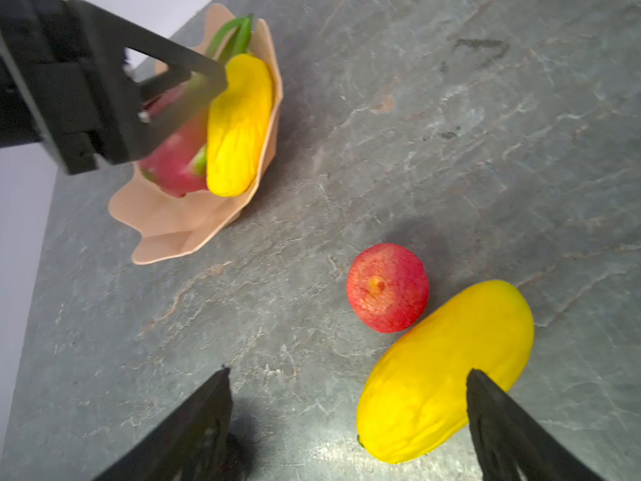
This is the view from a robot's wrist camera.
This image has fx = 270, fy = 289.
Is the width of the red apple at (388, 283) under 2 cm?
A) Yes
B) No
B)
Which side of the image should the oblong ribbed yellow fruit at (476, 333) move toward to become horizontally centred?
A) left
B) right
A)
